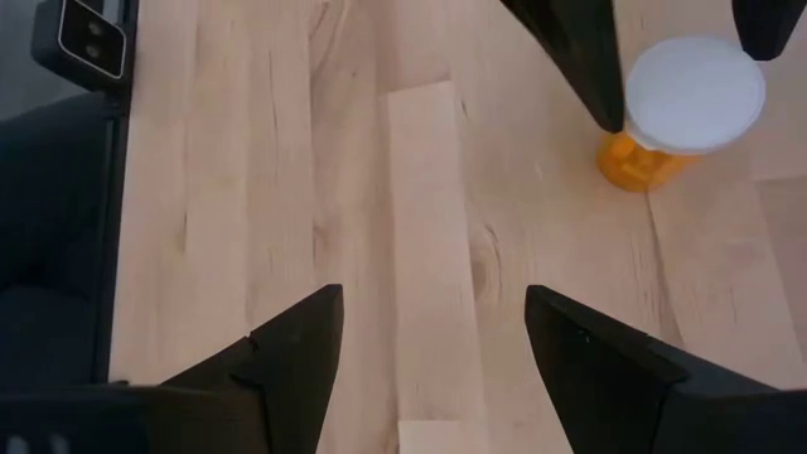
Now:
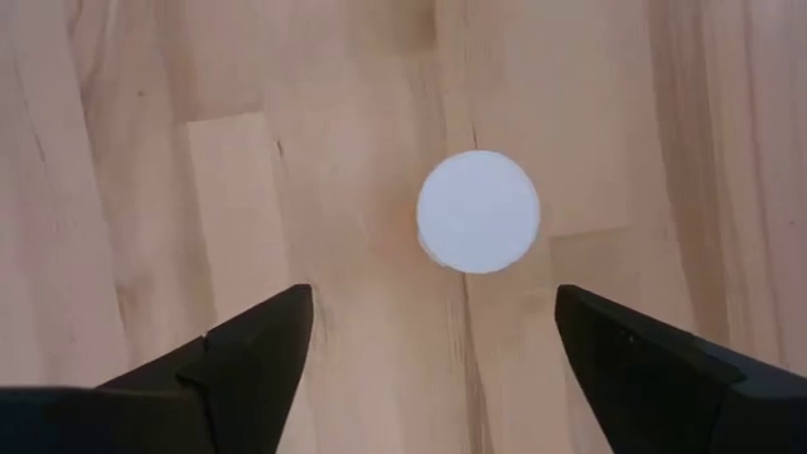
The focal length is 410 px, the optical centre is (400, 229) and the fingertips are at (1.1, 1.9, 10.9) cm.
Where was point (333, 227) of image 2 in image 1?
[510, 167]
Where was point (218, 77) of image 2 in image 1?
[416, 57]
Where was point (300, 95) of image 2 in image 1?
[484, 63]
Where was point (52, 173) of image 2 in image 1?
[280, 136]
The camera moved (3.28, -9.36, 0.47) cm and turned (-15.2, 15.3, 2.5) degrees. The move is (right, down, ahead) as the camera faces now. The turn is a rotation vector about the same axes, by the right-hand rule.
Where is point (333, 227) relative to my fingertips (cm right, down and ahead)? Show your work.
Match in image 1: (510, 167)
Lens distortion: small
With the camera's turn undone = (510, 167) rotated by (15.2, -15.3, -2.5) degrees = (396, 49)
Parallax in y = 49 - 227 = -178 px
Pixels from centre = 49 - 229 = -180 px
Depth = (focal length * move down - pixels from centre * move ahead) / parallax = (410 * (-9.36) - (-180) * 0.47) / (-178) = (-3837.6 - (-84.6)) / (-178) = -3753 / (-178) = 21.1 cm
Right of the camera = (x - centre x) * depth / focal length = (333 - 400) * 21.1 / 410 = -3.4 cm
Down from the camera = (y - centre y) * depth / focal length = (227 - 229) * 21.1 / 410 = -0.1 cm
Offset = (right, down, depth) - fingertips = (-3.4, -0.1, 21.1) - (1.1, 1.9, 10.9) = (-4.5, -2.0, 10.2) cm
Between the fingers? no
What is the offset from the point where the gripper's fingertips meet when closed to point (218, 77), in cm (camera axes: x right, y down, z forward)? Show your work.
Match in image 1: (416, 57)
Lens distortion: small
With the camera's turn undone = (416, 57) rotated by (15.2, -15.3, -2.5) degrees = (285, -98)
Parallax in y = -98 - 77 = -175 px
Pixels from centre = -98 - 229 = -327 px
Depth = (focal length * move down - pixels from centre * move ahead) / parallax = (410 * (-9.36) - (-327) * 0.47) / (-175) = (-3837.6 - (-153.69)) / (-175) = -3683.91 / (-175) = 21.1 cm
Right of the camera ~ -9.5 cm
Down from the camera ~ -7.9 cm
Offset = (right, down, depth) - fingertips = (-9.5, -7.9, 21.1) - (1.1, 1.9, 10.9) = (-10.6, -9.8, 10.2) cm
Between the fingers? no
